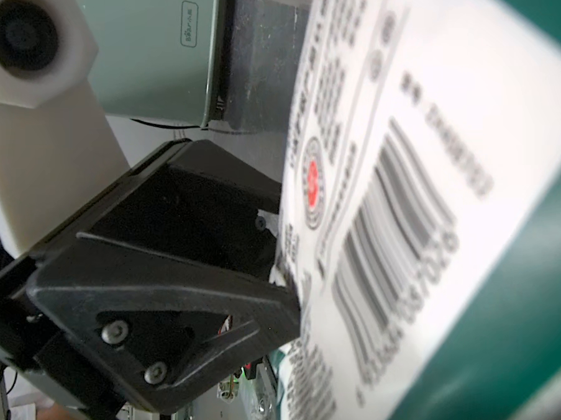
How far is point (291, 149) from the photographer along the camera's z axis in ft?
0.383

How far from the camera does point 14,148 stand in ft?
0.517

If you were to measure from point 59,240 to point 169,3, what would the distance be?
0.326m

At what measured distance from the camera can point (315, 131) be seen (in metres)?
0.095

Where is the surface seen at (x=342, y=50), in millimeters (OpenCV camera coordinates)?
(12, -27, 77)

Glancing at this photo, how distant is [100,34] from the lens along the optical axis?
0.432 metres

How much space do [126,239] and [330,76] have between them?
0.113 metres

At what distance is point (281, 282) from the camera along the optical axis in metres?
0.136

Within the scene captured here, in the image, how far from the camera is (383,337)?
0.208ft

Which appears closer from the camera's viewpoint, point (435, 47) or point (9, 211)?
point (435, 47)

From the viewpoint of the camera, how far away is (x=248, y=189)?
170 mm

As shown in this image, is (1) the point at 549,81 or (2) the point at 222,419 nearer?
(1) the point at 549,81

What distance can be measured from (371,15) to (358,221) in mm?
31

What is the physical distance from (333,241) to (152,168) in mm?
116

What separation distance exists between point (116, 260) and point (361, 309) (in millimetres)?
91

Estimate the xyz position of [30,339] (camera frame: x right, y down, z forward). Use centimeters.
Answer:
(-7.6, 3.9, 15.8)

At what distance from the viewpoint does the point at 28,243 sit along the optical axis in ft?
0.542

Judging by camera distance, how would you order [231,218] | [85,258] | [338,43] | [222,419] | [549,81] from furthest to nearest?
[222,419] > [231,218] > [85,258] > [338,43] > [549,81]

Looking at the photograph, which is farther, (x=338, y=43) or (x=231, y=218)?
(x=231, y=218)

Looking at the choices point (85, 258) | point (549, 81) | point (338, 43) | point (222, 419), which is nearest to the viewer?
point (549, 81)

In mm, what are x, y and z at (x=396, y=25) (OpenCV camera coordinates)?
(16, -24, 57)

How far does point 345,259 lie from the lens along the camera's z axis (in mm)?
80
